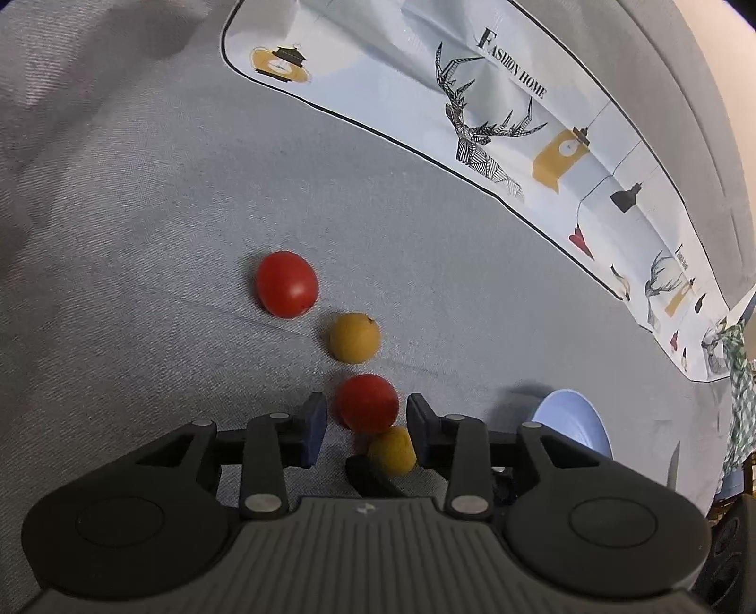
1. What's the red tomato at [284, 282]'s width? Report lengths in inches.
1.2 in
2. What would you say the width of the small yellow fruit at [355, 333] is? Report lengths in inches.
1.0 in
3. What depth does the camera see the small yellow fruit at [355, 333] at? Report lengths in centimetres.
17.9 cm
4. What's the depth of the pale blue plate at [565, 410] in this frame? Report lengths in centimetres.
27.7 cm
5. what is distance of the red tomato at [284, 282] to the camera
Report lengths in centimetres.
16.5 cm
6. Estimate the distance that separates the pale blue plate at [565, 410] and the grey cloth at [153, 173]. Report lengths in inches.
14.3 in
